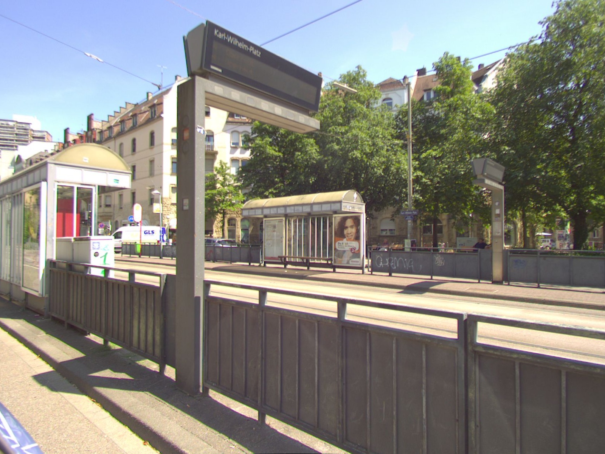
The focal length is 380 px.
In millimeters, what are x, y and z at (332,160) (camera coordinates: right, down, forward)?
(2104, -4501, 26538)

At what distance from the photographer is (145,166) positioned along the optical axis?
46.6m

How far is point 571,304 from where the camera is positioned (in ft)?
25.7

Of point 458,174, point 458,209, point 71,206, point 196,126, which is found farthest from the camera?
point 458,209

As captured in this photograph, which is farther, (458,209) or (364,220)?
(458,209)

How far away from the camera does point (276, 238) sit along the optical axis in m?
16.2

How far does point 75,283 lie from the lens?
5.24m

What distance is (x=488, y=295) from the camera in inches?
351

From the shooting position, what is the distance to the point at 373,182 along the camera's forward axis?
2284 centimetres

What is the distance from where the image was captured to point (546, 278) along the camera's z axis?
32.2ft

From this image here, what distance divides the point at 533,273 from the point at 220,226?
38.7m

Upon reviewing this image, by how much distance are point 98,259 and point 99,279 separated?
0.62m

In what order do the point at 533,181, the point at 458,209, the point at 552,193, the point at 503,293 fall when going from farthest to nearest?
1. the point at 458,209
2. the point at 552,193
3. the point at 533,181
4. the point at 503,293

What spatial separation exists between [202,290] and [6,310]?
171 inches

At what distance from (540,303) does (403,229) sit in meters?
35.0

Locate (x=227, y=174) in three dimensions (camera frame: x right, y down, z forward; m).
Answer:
(-8.32, -5.57, 41.58)

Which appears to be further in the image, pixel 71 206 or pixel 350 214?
pixel 350 214

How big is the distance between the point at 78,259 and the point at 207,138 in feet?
11.1

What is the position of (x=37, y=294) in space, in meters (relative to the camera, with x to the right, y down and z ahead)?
(-4.41, 1.08, 6.22)

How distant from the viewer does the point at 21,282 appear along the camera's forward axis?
6953mm

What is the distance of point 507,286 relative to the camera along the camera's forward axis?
32.4ft

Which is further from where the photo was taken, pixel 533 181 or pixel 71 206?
pixel 533 181

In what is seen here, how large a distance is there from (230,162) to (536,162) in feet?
116
